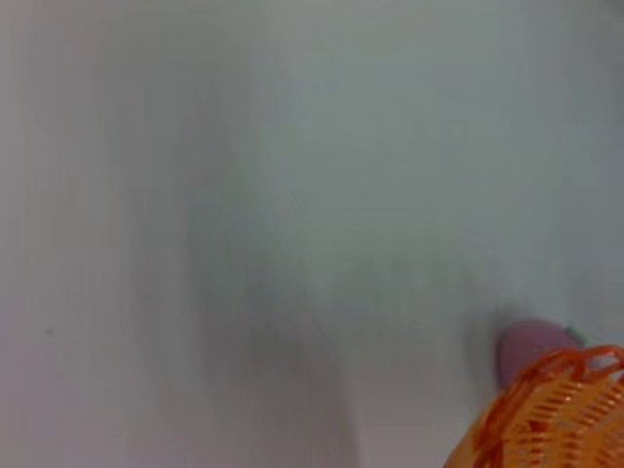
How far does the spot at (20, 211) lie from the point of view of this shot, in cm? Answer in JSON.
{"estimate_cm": 18.9}
